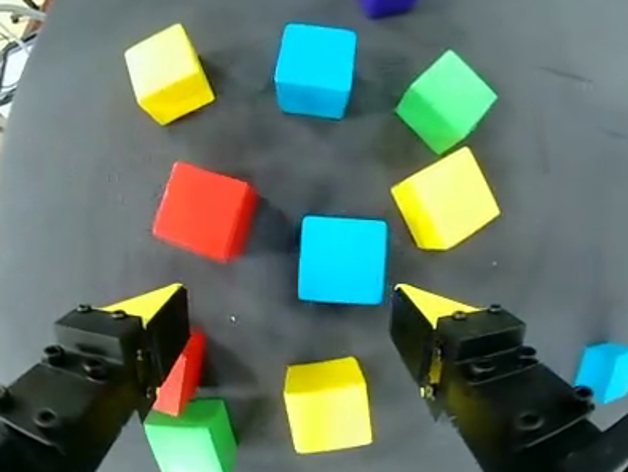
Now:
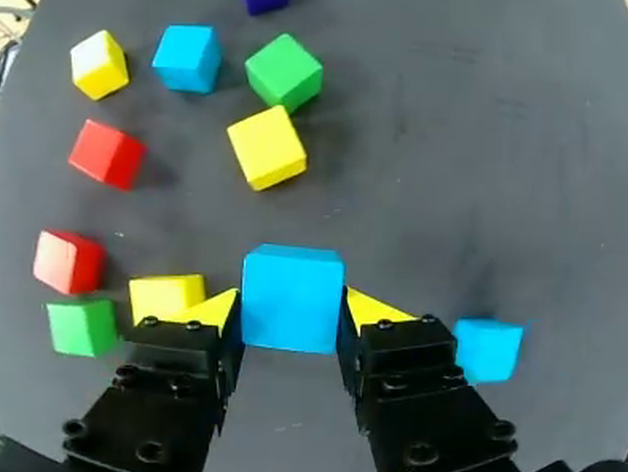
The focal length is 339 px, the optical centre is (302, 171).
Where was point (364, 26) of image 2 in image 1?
[496, 42]
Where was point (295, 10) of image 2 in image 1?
[422, 16]
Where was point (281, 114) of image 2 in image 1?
[469, 159]
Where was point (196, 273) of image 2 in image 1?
[348, 356]
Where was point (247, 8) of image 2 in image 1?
[366, 10]
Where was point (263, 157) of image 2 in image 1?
[460, 216]
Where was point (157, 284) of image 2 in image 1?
[329, 392]
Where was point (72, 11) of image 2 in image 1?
[106, 2]
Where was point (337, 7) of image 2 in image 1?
[465, 16]
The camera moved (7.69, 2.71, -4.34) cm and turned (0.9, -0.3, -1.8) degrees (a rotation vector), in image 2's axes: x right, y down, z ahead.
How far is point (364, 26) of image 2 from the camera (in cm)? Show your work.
Match in image 1: (496, 42)
Lens distortion: too large to triangulate
Depth ≈ 21.0 cm
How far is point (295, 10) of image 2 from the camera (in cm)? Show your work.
Match in image 1: (422, 16)
Lens distortion: too large to triangulate
Depth ≈ 21.4 cm
